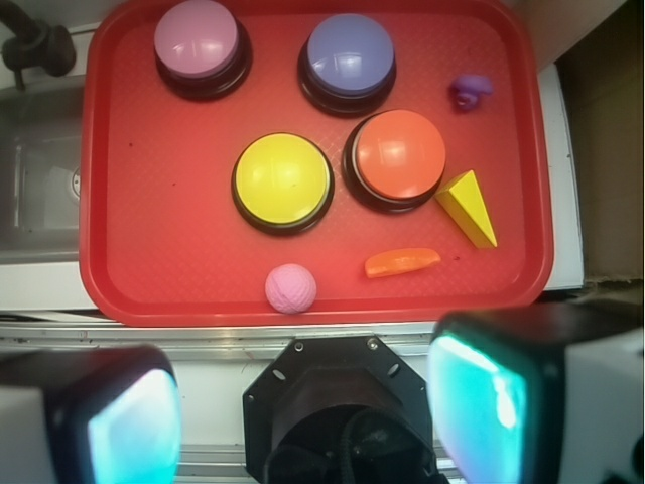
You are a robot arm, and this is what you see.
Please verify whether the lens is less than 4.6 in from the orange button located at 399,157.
no
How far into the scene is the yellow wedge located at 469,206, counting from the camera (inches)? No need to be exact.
10
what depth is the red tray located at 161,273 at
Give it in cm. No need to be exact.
29
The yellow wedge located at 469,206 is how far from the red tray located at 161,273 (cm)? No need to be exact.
26
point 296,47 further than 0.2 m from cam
yes
